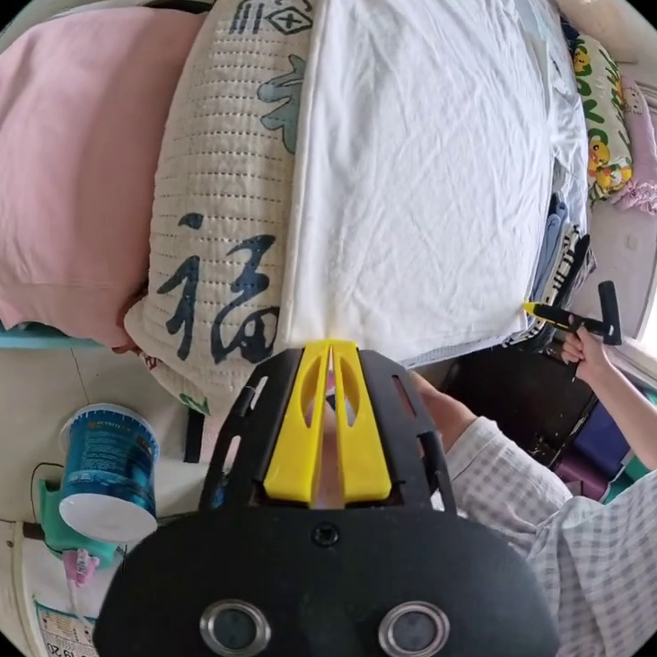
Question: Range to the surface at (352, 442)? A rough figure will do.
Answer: about 72 mm

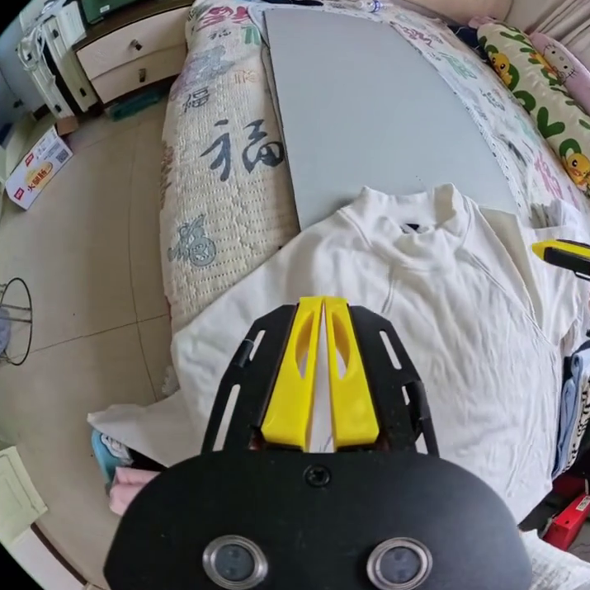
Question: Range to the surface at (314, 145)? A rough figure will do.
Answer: about 276 mm

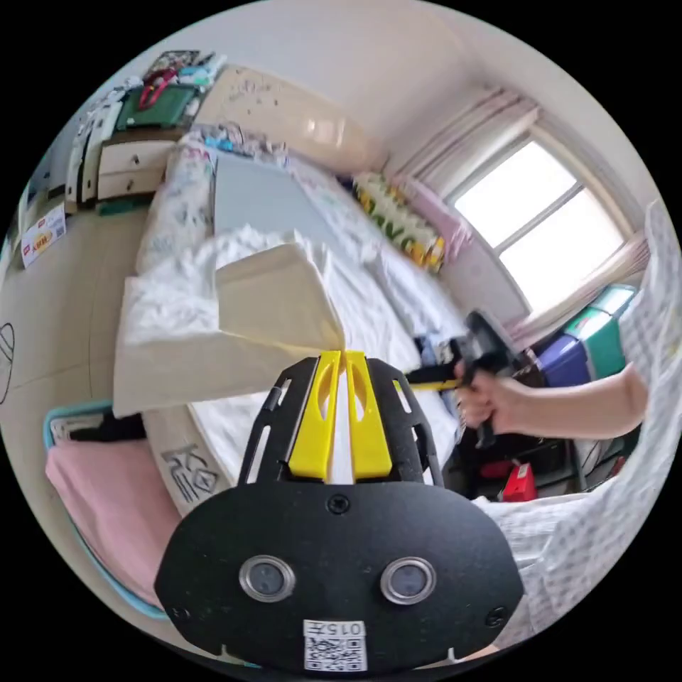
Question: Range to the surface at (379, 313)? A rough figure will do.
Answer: about 550 mm

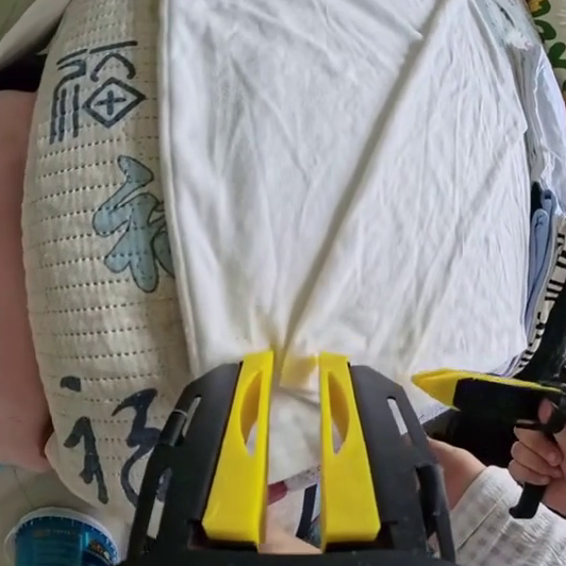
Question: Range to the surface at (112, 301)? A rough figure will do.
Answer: about 139 mm

